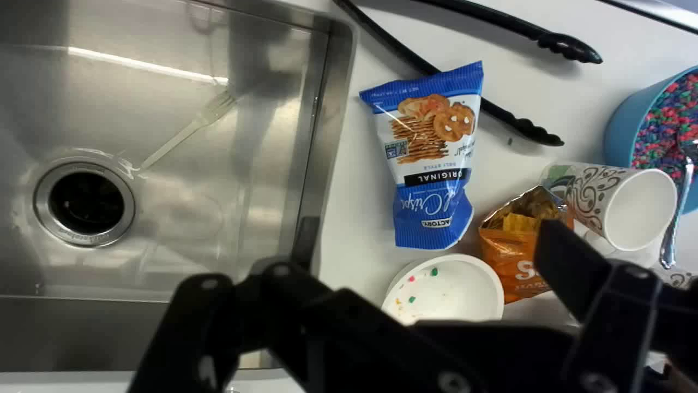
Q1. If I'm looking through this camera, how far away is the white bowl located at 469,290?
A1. 49.0 cm

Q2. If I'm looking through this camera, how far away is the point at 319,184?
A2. 48.5 cm

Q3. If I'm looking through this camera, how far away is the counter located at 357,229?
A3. 45.6 cm

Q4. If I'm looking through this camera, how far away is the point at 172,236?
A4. 58.9 cm

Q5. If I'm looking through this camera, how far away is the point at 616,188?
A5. 38.2 cm

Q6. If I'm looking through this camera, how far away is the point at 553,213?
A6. 45.3 cm

